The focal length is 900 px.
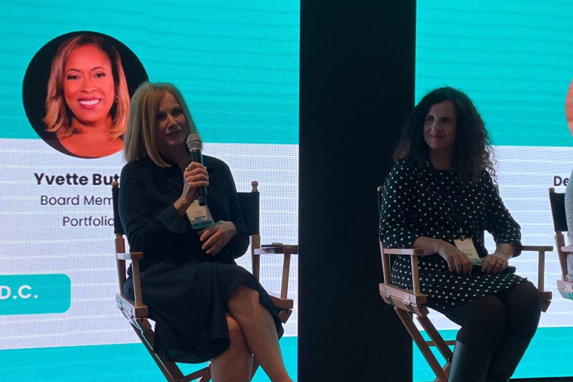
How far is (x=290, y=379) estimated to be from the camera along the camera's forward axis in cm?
274

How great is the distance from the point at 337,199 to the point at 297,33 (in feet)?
2.38

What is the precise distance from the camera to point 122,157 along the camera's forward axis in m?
3.38

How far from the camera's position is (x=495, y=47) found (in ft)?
13.3

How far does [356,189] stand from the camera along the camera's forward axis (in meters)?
3.88

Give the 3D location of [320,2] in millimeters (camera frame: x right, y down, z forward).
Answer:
(142, -805, 3849)

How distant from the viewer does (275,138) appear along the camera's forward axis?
378 cm

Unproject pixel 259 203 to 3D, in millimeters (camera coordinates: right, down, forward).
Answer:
(-106, 47, 3453)

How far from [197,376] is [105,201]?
35.0 inches

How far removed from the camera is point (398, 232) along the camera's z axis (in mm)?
3395

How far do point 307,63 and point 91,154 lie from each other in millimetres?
990

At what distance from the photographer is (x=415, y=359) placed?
3956mm

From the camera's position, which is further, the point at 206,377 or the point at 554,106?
the point at 554,106

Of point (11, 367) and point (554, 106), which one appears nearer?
point (11, 367)

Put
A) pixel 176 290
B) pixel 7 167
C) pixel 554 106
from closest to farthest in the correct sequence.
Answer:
pixel 176 290, pixel 7 167, pixel 554 106

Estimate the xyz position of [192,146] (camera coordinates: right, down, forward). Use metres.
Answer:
(-0.30, -0.14, 2.88)

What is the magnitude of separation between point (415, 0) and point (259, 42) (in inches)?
29.2

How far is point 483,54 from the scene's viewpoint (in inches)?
159

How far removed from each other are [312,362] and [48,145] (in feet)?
4.68

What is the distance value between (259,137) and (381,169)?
1.85 feet

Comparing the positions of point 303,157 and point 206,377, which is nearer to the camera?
point 206,377

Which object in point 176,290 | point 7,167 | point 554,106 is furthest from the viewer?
point 554,106

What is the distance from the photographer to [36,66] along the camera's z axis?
3.47 m
